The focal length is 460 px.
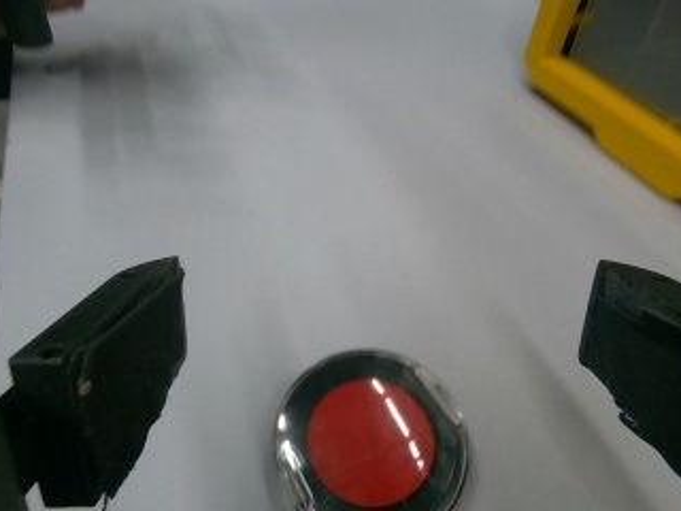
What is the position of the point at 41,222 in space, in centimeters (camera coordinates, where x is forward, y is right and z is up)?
(21.6, -14.2, 1.6)

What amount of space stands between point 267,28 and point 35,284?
0.867 ft

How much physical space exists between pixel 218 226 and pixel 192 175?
0.137 feet

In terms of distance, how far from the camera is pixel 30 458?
64mm

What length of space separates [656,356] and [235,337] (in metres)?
0.139

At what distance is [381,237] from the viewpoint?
0.704 ft

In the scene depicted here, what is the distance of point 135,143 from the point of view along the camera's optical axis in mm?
257

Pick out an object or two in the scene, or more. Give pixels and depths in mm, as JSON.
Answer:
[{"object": "button", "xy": [373, 446], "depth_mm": 145}]

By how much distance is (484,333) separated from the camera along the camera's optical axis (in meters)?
0.182

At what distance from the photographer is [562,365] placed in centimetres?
17.3

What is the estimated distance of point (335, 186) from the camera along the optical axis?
0.238m

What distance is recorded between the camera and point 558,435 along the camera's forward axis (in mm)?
156

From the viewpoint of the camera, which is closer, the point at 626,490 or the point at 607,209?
the point at 626,490

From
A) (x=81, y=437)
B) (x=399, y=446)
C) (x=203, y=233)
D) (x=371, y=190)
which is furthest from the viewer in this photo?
(x=371, y=190)

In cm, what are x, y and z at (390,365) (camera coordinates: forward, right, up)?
(16.2, 1.7, -3.8)

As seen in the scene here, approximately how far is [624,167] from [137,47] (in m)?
0.332

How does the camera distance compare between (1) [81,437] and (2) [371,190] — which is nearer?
(1) [81,437]

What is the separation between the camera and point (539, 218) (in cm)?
22.6
